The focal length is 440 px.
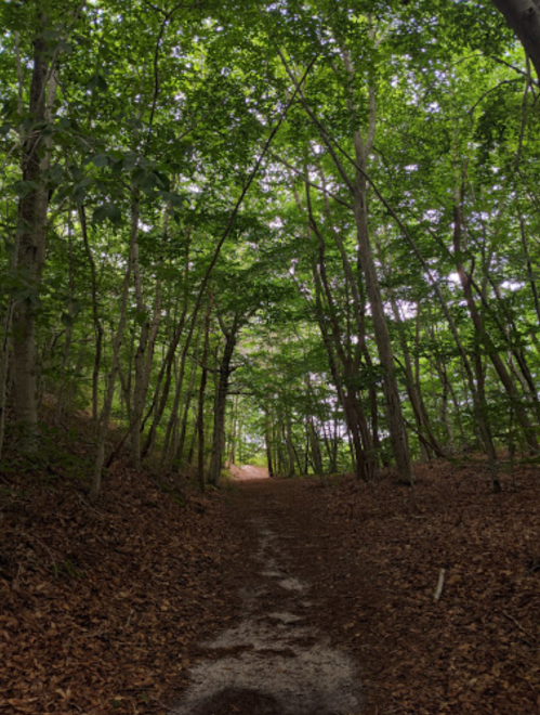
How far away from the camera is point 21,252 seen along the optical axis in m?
7.21

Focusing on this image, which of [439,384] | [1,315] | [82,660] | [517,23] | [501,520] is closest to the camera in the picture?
[517,23]

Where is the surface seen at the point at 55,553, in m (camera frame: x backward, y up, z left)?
(-5.47, -2.45, 2.68)

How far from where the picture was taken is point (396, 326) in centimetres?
1436

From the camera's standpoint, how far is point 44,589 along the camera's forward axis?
473cm

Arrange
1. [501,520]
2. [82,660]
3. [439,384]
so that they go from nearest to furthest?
[82,660]
[501,520]
[439,384]

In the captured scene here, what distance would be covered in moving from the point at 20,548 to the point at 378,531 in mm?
6241

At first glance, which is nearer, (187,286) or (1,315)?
(1,315)

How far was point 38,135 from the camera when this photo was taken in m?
4.45

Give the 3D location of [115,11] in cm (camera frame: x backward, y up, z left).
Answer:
(-767, 607, 272)

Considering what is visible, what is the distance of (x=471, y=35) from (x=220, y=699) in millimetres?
11016

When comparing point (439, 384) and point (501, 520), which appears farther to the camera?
point (439, 384)

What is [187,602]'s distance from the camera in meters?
5.88

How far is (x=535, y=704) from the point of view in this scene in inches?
127

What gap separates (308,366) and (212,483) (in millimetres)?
5903

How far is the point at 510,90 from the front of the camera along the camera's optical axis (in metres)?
9.12

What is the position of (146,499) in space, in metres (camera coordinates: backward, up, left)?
(-9.41, -3.07, 2.66)

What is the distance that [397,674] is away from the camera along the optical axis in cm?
400

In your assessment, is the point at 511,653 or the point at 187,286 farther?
the point at 187,286

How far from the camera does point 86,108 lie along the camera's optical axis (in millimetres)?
5867

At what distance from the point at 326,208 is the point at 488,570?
42.1ft

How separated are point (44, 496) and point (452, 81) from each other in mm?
14652

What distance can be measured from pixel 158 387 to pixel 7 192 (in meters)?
6.39
